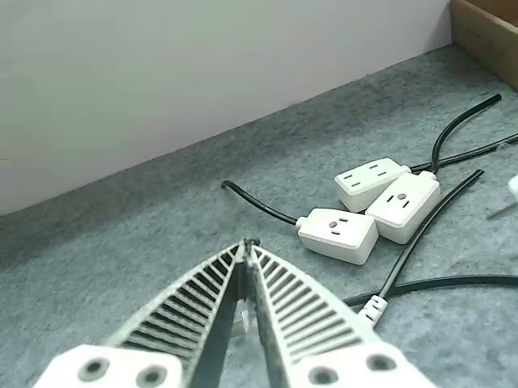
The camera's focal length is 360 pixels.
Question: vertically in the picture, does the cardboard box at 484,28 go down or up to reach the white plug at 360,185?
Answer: down

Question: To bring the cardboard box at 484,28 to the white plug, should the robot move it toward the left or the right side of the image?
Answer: left

